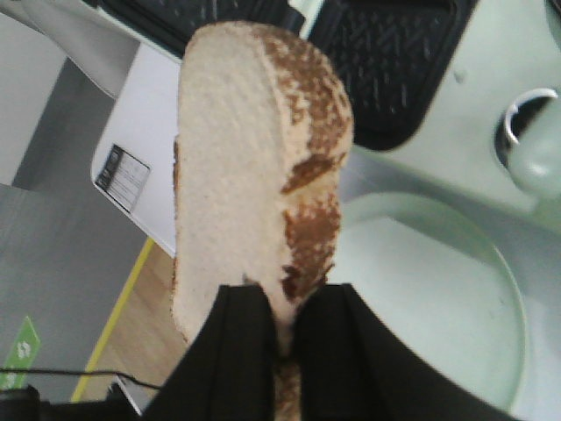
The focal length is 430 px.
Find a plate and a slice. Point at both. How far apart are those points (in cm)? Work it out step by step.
Plate: pixel (425, 269), depth ≈ 32.1 cm
Slice: pixel (264, 142), depth ≈ 10.0 cm
Difference in the image plane ≈ 13.0 cm
Depth difference = 32.1 - 10.0 = 22.1 cm
Distance = √(difference in the image plane² + depth difference²) = √(13.0² + 22.1²) = 25.6 cm
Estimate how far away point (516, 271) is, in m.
0.29
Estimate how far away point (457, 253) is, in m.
0.31
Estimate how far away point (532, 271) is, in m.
0.28
